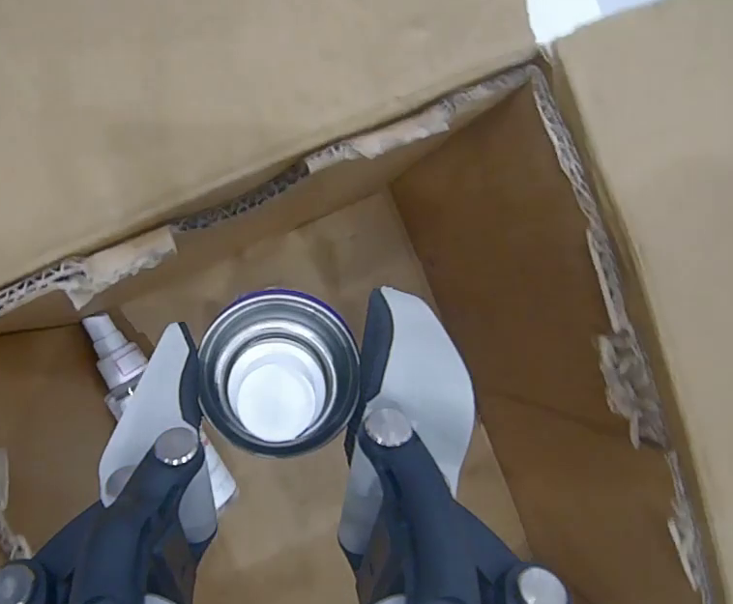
Estimate the distance that separates the small white pump bottle near (112, 353) and the surface at (9, 103). Give it in mm. Answer in JSON.
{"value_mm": 160}
Camera distance of the surface at (50, 294)? Give it in mm. Answer in JSON.
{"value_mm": 141}
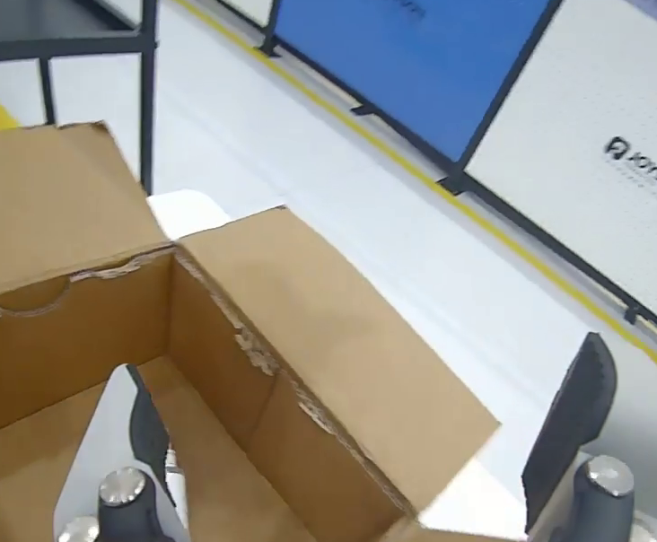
Estimate the distance that separates the surface at (611, 83) and the surface at (320, 148). Give it in mm. Answer in JSON.
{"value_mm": 1348}
Camera distance of the surface at (372, 101)? Give it in mm. Answer in JSON.
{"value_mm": 2563}
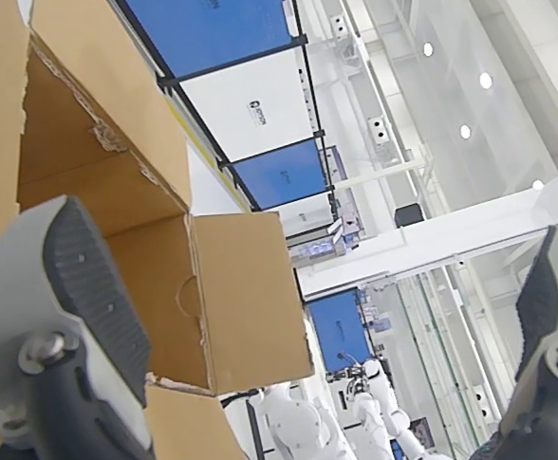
Estimate the distance that separates the surface at (239, 115) and the box near (83, 165). Give it in mm. Answer in JSON.
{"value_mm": 3595}
Camera distance of the box near (83, 165)? Give it in mm. Answer in JSON.
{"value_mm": 490}
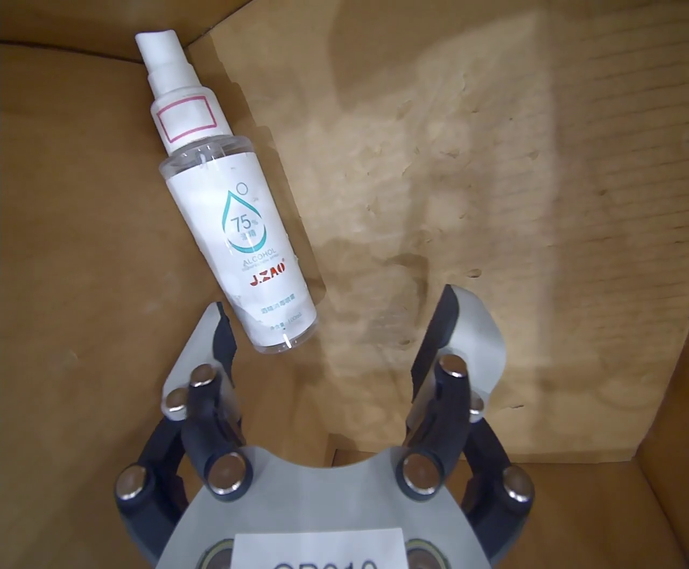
Estimate the distance that separates the surface at (171, 90) and the surface at (79, 460). Give it in mm. Answer in JSON.
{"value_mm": 138}
Camera distance of the surface at (598, 222)? Give it in mm. Answer in JSON.
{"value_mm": 100}
